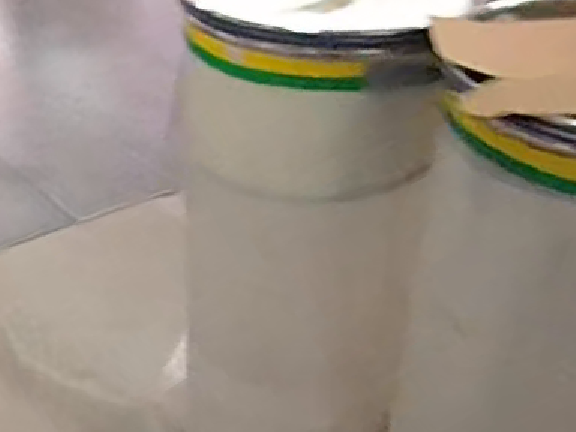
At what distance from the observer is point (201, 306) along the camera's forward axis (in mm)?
1872

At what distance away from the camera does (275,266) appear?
1.75 metres

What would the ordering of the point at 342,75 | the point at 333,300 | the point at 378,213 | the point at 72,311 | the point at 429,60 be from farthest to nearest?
the point at 72,311
the point at 333,300
the point at 378,213
the point at 342,75
the point at 429,60

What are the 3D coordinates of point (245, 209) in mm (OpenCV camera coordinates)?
(-90, -13, 1747)

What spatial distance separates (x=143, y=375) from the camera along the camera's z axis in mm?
2152

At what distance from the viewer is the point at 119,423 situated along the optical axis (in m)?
2.11

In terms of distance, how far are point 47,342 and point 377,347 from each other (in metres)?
1.06

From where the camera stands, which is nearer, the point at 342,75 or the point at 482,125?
the point at 482,125

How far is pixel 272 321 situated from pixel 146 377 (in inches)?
20.13

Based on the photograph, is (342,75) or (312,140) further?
(312,140)

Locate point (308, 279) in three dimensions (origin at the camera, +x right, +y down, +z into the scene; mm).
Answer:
(40, 131, 1733)

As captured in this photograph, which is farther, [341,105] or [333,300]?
[333,300]

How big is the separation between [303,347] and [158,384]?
0.51 meters

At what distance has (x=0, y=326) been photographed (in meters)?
2.43

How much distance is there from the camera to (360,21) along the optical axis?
60.54 inches

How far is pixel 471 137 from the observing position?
1.13 metres

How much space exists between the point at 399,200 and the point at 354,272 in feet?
0.73

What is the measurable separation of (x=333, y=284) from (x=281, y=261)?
11.9cm

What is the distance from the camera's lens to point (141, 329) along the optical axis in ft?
7.22

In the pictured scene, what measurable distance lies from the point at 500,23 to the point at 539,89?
0.29m

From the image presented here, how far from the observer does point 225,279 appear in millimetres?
1827

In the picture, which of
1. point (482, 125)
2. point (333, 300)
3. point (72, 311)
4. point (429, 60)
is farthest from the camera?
point (72, 311)

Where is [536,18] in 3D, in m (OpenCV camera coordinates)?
(0.372, -0.297, 1.318)
